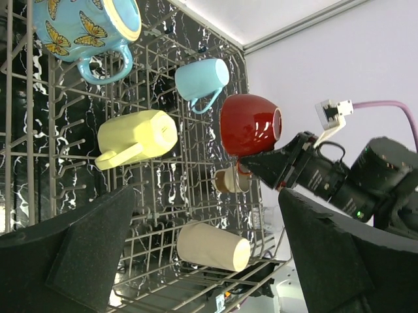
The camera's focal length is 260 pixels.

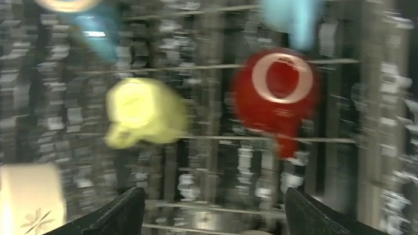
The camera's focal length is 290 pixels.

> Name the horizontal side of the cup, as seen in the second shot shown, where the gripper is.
left
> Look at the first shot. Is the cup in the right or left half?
left
